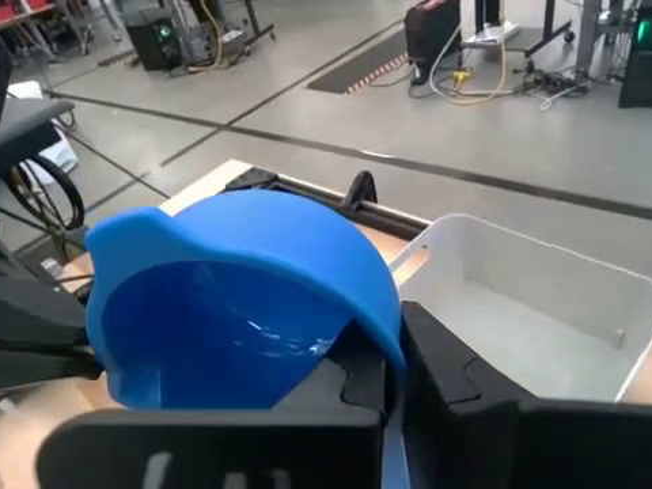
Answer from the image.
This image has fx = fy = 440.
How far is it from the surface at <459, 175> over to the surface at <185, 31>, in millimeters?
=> approx. 3612 millimeters
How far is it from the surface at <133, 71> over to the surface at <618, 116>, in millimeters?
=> approx. 4838 millimeters
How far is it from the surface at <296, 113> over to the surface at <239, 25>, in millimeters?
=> approx. 2366 millimeters
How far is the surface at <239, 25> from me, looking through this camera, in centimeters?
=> approx. 492.0 centimeters
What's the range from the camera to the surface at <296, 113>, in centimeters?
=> approx. 322.8 centimeters
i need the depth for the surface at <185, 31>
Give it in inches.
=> approx. 177.8 inches
